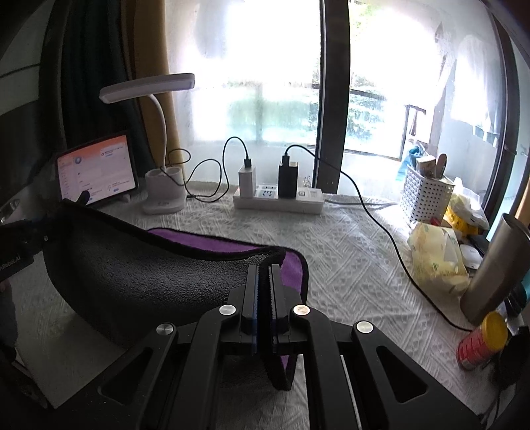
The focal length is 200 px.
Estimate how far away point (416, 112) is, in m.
0.424
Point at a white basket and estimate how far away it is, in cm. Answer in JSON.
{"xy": [426, 197], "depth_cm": 31.4}
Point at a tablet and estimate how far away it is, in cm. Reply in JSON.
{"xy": [100, 167], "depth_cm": 40.3}
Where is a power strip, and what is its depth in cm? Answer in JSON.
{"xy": [310, 199], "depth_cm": 41.1}
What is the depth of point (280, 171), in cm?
39.1
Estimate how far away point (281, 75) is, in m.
0.460
